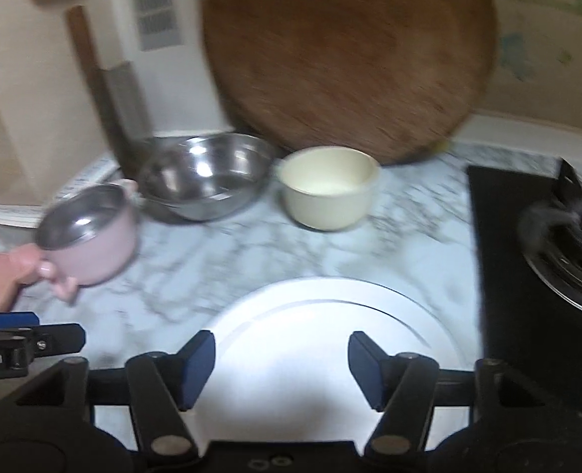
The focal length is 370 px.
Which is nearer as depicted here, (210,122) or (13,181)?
(13,181)

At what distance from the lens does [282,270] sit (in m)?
0.38

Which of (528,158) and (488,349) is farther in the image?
(528,158)

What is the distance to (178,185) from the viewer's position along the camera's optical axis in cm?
50.3

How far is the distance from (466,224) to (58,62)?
55.5 cm

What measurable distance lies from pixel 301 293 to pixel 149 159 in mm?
382

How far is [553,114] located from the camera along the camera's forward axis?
0.48 metres

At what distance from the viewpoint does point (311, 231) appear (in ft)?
1.39

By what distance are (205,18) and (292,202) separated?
27.5 centimetres

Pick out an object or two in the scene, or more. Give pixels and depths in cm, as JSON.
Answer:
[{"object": "cleaver", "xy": [105, 90], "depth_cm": 45.5}]

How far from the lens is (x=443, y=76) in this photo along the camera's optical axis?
409mm

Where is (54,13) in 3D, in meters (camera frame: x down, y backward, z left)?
(-0.295, -0.349, 0.305)

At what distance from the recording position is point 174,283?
0.38 meters

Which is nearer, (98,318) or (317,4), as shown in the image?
(98,318)

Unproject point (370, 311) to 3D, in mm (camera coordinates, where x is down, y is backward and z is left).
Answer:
(58, -282, -62)

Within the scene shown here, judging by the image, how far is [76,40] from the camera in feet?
1.27

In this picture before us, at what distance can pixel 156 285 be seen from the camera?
378 millimetres

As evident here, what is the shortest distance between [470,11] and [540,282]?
0.31 metres
